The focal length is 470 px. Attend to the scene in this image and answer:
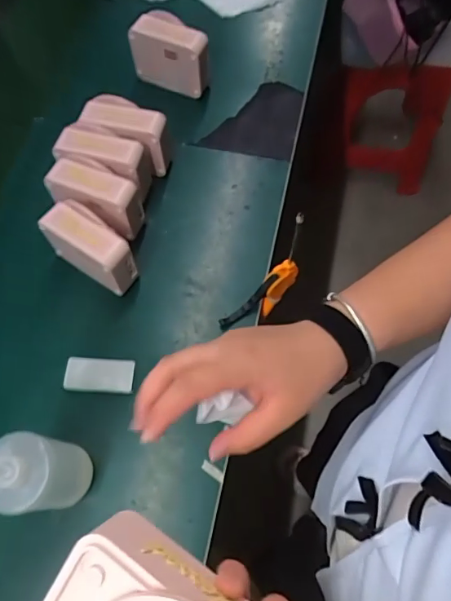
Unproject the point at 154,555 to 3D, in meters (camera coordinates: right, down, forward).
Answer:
(-0.040, 0.145, 0.263)

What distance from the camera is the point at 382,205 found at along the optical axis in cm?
162.4

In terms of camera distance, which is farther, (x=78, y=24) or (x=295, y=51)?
(x=78, y=24)

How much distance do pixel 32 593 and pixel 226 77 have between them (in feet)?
2.66

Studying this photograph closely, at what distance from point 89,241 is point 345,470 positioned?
0.42 m

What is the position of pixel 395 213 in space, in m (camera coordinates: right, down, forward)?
(0.601, -0.309, 1.647)

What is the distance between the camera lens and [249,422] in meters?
0.33

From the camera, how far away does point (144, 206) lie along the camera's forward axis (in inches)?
28.73

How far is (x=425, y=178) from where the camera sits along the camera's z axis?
158.0cm

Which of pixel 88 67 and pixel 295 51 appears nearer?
pixel 295 51

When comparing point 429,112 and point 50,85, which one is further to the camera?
point 429,112

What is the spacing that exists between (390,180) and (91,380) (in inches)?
50.14

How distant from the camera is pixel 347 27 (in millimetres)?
1037

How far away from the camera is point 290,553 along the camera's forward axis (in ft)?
3.10

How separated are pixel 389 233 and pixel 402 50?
2.534ft

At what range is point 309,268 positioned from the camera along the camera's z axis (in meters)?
1.73

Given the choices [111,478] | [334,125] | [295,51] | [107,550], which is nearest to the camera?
[107,550]

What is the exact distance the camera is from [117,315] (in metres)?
0.68

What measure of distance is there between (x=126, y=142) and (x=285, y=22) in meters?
0.44

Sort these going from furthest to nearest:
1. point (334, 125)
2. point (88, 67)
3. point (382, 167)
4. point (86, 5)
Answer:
1. point (382, 167)
2. point (334, 125)
3. point (88, 67)
4. point (86, 5)

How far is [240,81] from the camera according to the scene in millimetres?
812

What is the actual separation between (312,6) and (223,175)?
43.5cm

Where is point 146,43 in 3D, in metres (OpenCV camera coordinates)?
(-0.124, -0.403, 0.732)
